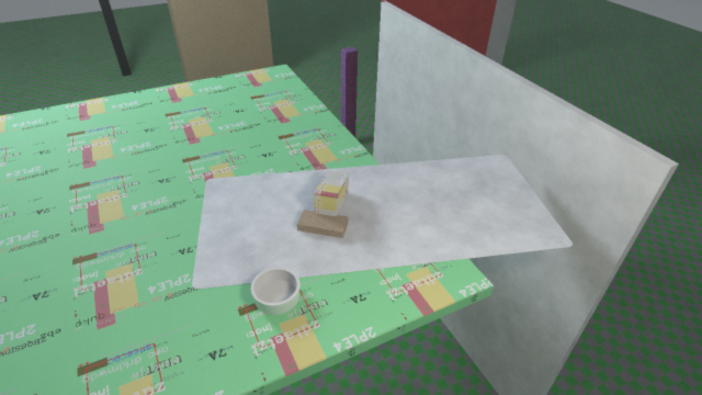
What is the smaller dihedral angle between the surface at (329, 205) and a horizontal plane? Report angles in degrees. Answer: 80 degrees
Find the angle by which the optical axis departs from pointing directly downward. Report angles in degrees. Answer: 51 degrees
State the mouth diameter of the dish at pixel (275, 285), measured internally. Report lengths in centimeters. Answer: 6.8 centimetres
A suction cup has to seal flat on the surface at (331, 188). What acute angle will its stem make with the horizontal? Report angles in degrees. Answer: 80 degrees
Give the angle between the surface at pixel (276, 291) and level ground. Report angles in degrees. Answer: 0 degrees
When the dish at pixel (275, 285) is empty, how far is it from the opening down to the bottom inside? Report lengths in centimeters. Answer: 2.4 centimetres
